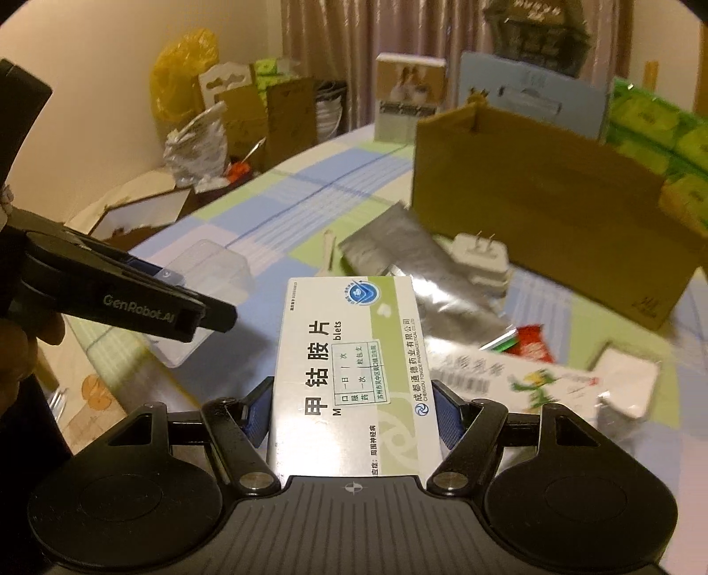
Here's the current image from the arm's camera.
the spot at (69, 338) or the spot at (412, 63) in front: spot at (412, 63)
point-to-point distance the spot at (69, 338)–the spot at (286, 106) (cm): 112
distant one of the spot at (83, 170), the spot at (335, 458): spot at (83, 170)
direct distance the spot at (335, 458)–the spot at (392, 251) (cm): 19
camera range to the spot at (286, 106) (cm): 114
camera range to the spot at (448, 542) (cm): 4
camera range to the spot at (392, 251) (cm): 26
